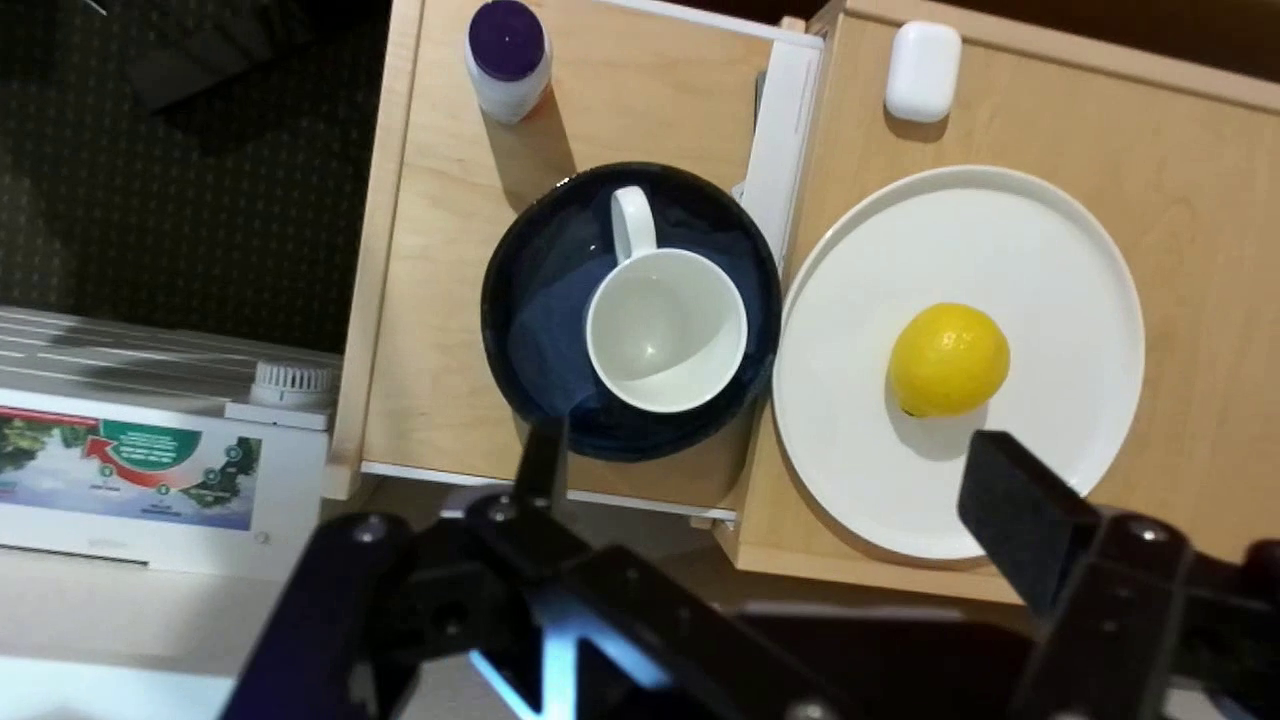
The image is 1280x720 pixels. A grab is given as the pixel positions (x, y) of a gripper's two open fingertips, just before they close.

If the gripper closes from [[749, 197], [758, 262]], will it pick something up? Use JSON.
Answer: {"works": false, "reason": "misses"}

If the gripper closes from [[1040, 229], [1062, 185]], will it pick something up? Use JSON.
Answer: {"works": true}

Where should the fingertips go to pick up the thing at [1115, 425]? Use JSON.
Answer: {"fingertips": [[1040, 229], [1066, 186]]}

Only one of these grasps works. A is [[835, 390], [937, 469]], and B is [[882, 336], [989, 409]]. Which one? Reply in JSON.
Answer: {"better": "B", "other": "misses"}

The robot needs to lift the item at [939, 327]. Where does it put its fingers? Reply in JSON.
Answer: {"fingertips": [[917, 428], [973, 298]]}

